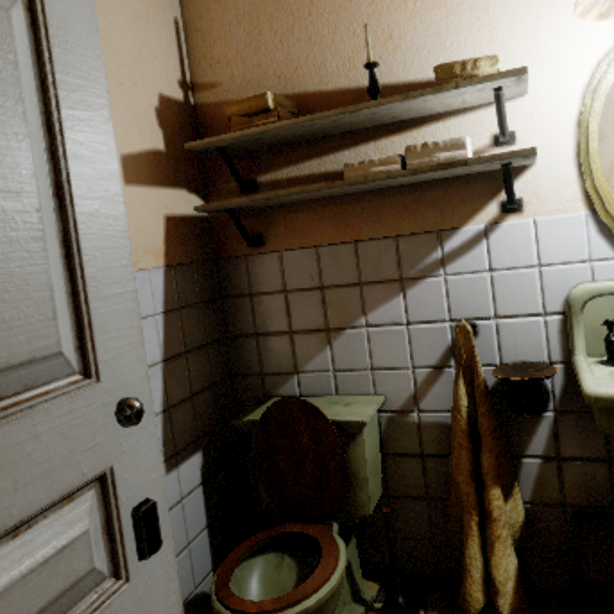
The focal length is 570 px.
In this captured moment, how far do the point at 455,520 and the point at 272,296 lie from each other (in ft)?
3.88

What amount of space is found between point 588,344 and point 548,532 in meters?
0.77

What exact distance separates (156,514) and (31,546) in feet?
0.90

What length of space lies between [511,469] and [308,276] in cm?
111

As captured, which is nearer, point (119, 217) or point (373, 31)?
point (119, 217)

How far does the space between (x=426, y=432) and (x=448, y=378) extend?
0.25m

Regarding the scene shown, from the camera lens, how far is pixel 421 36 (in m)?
2.21

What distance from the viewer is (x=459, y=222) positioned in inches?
89.4

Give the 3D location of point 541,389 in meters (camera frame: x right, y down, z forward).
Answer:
(0.88, 0.30, 2.22)

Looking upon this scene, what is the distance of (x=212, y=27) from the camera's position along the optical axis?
98.4 inches

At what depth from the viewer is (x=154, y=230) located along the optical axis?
88.3 inches

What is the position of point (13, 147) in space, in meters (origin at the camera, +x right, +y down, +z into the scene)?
(-0.46, -0.25, 0.85)

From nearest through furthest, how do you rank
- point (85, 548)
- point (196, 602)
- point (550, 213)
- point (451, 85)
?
point (85, 548) → point (451, 85) → point (550, 213) → point (196, 602)

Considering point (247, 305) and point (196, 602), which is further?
point (247, 305)

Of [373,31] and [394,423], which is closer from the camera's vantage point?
[373,31]

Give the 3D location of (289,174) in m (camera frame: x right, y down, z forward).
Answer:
(-0.08, -0.58, 2.48)

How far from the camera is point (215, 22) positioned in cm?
249

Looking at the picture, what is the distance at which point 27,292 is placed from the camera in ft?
2.84

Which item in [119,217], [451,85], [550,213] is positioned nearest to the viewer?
[119,217]

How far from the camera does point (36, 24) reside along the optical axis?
93cm

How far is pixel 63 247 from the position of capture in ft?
3.17

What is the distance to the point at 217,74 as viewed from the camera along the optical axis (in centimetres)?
252

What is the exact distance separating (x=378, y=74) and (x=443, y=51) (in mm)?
259
